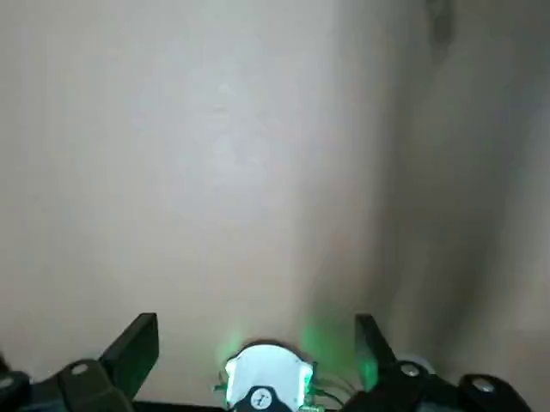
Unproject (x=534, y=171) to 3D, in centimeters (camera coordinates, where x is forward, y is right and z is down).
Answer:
(47.5, 37.2, -5.7)

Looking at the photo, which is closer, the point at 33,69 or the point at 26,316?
the point at 33,69

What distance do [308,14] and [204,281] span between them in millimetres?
457

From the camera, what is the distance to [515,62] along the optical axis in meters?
0.409

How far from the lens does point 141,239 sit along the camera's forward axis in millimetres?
575

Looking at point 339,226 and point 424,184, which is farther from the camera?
point 339,226

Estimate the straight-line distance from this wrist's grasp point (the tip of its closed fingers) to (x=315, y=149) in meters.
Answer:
0.356

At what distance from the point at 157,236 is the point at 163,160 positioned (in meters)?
0.142

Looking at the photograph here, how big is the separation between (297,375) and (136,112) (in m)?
0.583

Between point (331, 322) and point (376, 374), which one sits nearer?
point (376, 374)

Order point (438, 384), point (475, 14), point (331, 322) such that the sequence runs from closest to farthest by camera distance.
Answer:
point (438, 384), point (475, 14), point (331, 322)

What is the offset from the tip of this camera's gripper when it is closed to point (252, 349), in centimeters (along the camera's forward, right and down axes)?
(55.1, -4.3, 24.6)

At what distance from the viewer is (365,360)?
0.391 ft

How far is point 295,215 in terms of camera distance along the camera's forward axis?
0.532m

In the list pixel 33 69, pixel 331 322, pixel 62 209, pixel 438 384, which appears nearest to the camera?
pixel 438 384

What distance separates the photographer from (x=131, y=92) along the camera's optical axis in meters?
0.453

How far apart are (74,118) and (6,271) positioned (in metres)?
0.368

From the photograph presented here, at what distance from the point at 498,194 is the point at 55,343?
0.900 meters

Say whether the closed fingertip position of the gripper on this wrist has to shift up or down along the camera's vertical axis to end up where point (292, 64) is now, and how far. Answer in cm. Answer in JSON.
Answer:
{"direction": "up", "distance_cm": 23.7}

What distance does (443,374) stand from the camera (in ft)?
2.297

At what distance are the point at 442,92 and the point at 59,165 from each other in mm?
565

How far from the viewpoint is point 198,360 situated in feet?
2.360

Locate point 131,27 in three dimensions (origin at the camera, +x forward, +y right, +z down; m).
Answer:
(0.414, -0.181, -0.231)

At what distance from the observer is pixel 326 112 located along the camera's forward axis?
0.451m

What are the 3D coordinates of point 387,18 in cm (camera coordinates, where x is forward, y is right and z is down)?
(39.4, 13.2, -23.0)

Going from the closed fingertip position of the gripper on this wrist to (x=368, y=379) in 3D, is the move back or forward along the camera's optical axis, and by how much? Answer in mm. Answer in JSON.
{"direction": "back", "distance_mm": 39}

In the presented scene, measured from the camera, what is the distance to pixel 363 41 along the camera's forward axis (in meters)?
0.408
